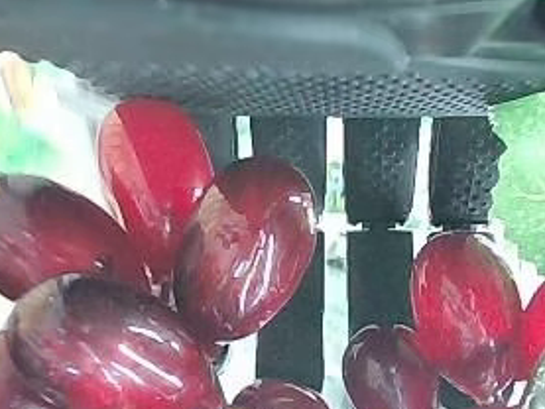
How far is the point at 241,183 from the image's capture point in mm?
95

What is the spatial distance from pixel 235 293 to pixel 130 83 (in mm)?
32

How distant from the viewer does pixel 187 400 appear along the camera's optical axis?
0.082 metres

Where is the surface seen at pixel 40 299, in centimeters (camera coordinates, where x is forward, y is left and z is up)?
(7.9, 3.0, -1.3)

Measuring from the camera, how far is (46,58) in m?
0.076

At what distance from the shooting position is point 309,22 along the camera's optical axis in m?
0.064

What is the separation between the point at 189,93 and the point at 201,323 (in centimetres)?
3.3

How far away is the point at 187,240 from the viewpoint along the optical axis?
0.091 m

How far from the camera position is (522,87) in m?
0.083

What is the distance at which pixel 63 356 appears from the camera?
0.077 m

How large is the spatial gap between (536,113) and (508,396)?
50 millimetres

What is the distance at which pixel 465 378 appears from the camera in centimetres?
10.4

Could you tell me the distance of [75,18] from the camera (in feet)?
0.217

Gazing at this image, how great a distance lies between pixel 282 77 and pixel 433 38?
0.023 metres

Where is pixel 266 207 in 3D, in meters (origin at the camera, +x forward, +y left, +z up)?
(0.094, 0.001, -0.001)

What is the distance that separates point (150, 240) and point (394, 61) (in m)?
0.046

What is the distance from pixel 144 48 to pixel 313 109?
0.035 metres

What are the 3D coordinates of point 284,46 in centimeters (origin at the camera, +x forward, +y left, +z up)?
(6.8, -0.2, 1.7)
